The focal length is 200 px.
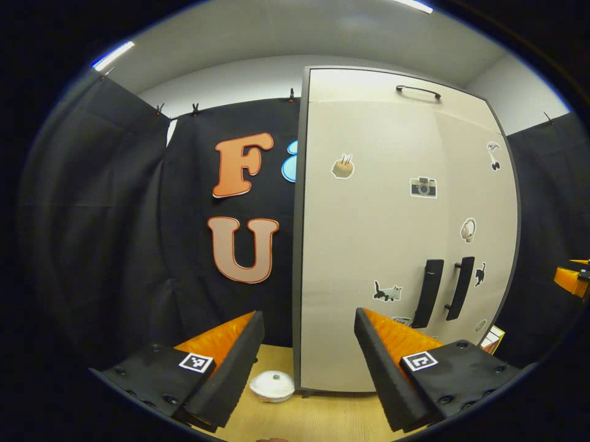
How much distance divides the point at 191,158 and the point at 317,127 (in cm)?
73.6

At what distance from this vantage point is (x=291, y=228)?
0.75 m

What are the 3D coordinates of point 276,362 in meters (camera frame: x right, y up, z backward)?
(-0.092, -0.693, -0.640)

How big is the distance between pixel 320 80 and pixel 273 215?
560 millimetres

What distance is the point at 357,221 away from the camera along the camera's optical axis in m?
0.35

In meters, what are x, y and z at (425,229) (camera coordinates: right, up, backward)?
(0.256, -0.019, -0.326)

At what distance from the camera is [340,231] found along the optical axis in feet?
1.16

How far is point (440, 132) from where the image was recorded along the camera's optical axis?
31.2 centimetres

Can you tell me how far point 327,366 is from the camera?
0.36 metres

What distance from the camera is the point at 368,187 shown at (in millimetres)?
345

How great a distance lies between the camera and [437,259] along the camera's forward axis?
30.3cm

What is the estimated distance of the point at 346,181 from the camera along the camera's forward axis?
352mm

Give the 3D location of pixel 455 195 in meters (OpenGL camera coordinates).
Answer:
(0.338, 0.063, -0.311)

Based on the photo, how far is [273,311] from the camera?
797 mm

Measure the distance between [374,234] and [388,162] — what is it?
6.35 inches

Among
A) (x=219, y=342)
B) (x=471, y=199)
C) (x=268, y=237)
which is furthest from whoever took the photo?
(x=268, y=237)

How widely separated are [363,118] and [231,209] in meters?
0.64

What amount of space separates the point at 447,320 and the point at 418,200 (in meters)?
0.31

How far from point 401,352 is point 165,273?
969mm

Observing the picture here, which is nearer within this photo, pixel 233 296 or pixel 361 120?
pixel 361 120

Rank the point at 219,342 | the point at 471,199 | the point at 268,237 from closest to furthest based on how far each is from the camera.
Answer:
the point at 219,342 < the point at 471,199 < the point at 268,237

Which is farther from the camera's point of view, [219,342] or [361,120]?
[361,120]

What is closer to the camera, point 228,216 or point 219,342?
point 219,342
